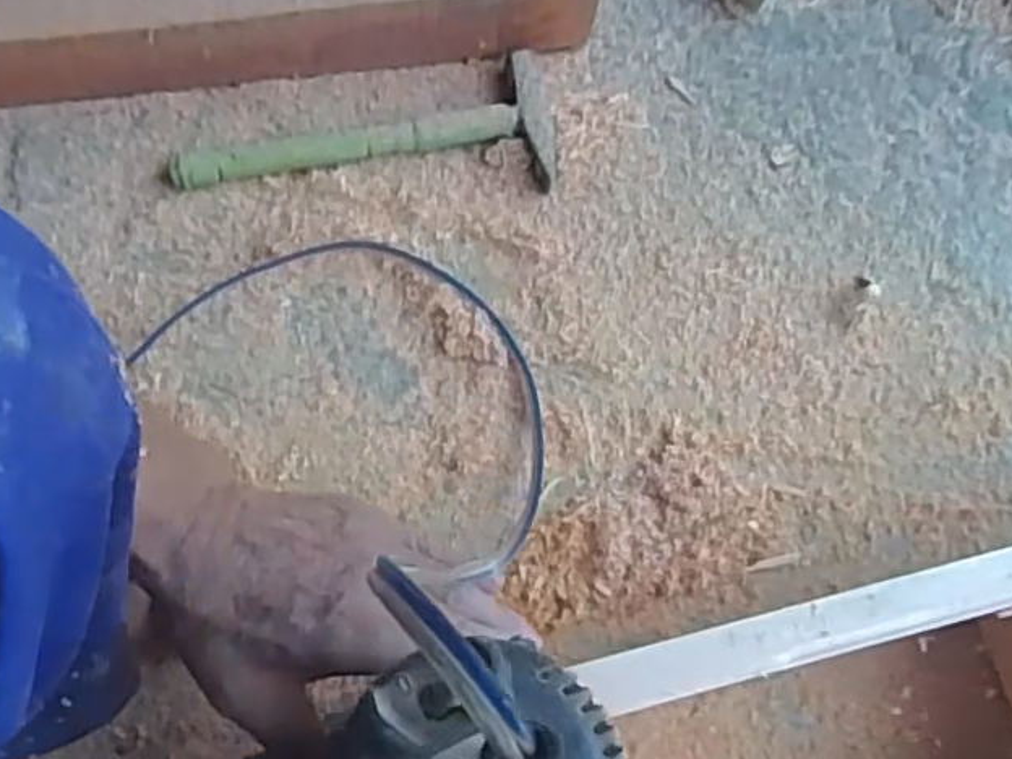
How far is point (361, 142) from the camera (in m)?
0.606
